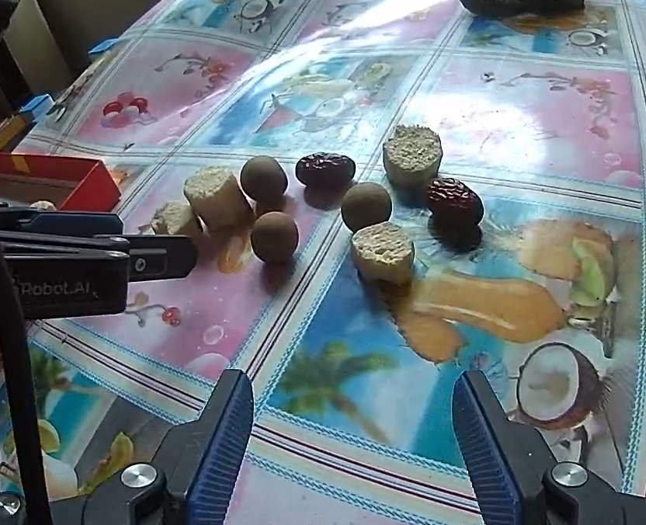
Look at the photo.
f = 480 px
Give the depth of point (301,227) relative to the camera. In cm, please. 23.0 cm
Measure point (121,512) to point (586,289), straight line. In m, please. 0.172 m
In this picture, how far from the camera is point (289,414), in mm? 166 mm
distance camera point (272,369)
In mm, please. 181 mm
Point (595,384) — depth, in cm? 14.1 cm
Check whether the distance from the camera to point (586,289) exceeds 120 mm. yes
